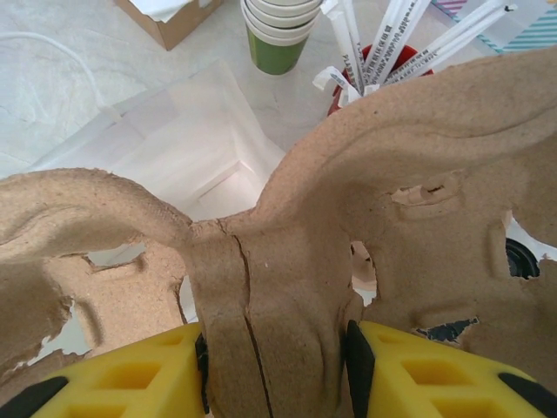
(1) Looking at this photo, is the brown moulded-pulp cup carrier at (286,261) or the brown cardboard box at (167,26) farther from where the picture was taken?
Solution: The brown cardboard box.
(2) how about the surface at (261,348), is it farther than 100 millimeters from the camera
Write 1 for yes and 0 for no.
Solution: 0
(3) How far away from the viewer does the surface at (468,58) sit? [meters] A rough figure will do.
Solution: 0.51 meters.
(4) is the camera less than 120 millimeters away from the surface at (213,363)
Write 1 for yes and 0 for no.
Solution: 1
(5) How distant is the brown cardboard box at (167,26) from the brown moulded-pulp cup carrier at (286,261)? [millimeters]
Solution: 446 millimeters.
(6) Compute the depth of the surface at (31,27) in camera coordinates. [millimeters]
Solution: 462 millimeters.
